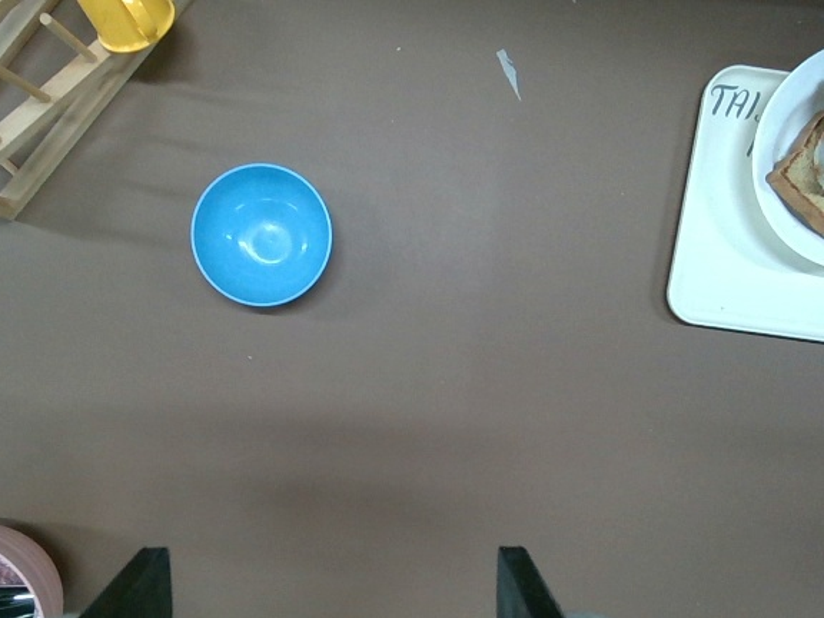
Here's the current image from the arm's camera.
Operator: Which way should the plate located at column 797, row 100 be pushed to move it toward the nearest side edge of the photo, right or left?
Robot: right
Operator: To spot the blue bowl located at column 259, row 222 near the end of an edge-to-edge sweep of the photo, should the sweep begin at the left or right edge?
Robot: right
